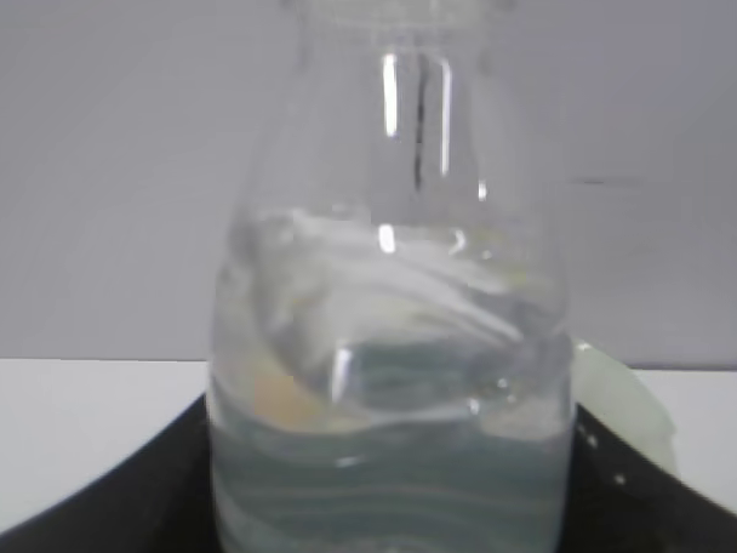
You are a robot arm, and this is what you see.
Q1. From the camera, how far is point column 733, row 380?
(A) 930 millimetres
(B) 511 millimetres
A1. B

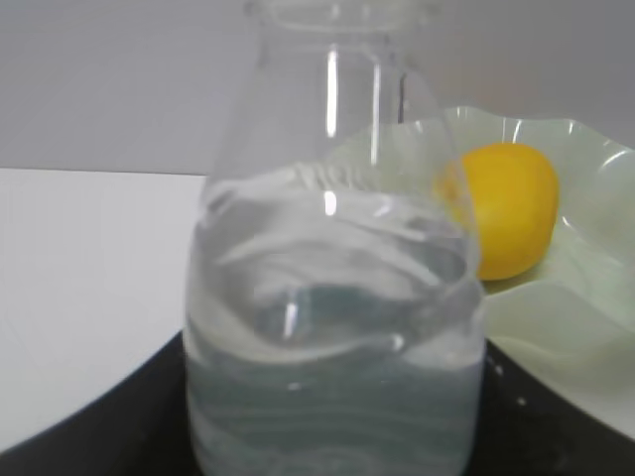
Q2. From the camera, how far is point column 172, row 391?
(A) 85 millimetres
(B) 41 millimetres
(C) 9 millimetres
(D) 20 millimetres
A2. A

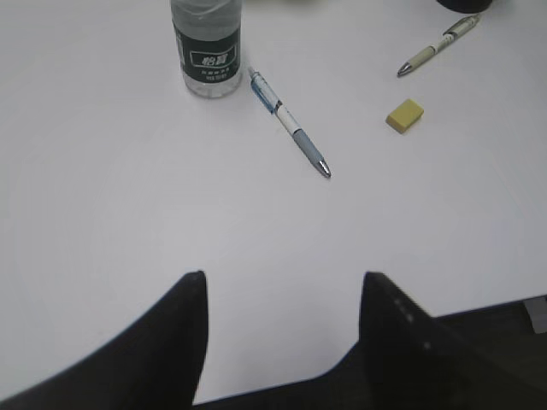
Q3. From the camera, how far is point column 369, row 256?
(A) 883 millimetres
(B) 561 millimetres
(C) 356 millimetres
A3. C

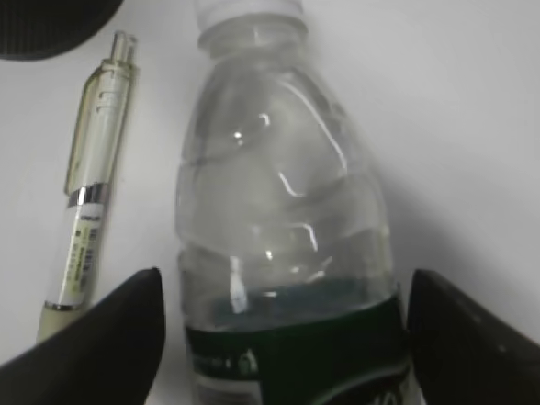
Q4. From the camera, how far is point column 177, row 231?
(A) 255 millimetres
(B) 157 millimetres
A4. B

